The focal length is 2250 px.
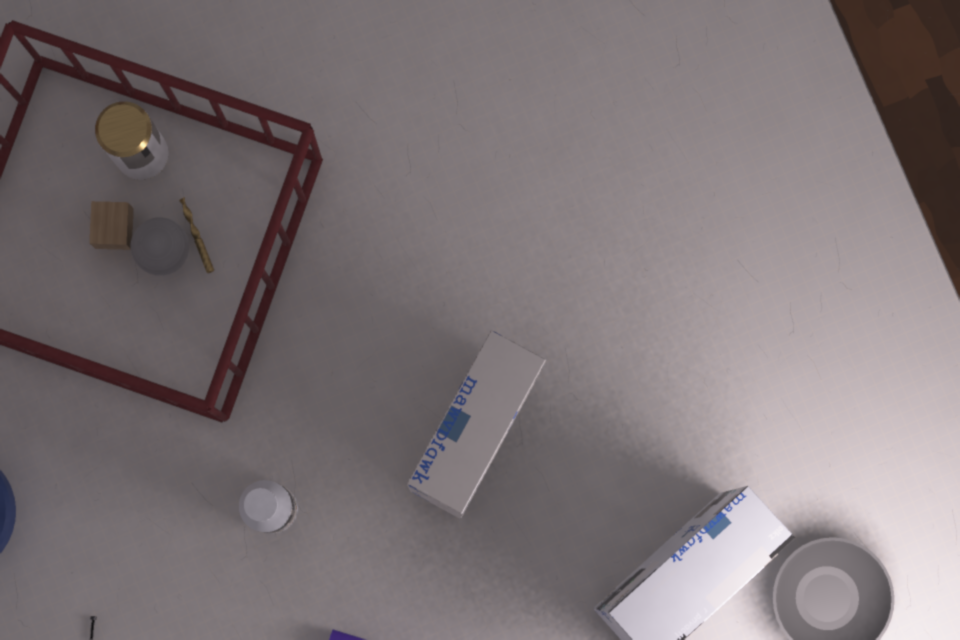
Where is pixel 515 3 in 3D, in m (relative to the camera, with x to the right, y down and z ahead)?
(0.036, -0.317, 2.246)

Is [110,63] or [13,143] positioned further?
[13,143]

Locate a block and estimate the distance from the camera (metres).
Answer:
[111, 225], 2.178 metres

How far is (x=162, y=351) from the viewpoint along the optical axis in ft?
7.229

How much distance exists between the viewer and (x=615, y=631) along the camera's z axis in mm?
2141

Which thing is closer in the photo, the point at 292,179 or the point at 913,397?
the point at 292,179

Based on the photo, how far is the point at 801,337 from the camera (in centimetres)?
221.3

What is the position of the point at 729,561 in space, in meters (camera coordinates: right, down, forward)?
(0.220, 0.213, 1.980)

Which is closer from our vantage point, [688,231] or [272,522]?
[272,522]

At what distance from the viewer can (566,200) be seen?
7.300 ft

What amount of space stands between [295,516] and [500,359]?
311 mm

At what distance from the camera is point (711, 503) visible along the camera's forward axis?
7.080 feet

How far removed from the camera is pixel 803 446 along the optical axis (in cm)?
220.2

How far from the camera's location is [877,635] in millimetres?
2145

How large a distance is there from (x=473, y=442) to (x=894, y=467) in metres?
0.469

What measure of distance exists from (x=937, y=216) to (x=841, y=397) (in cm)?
87.0

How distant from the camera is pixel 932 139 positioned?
3.021m

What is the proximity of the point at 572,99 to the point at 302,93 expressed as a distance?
26.9cm
